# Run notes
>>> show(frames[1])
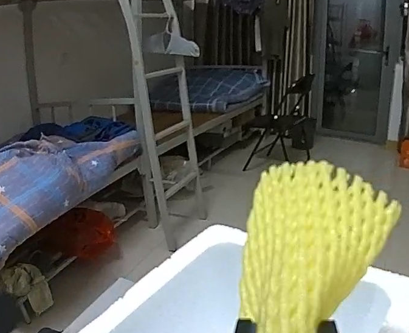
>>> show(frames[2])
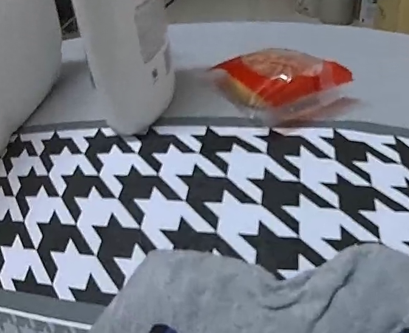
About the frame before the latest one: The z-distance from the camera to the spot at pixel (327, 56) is 11.7 ft.
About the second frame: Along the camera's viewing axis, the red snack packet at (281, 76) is 0.7 ft out.
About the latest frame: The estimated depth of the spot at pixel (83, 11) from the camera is 0.6 ft.
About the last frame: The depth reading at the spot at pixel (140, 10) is 0.6 ft.
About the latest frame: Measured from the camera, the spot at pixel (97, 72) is 0.6 ft away.
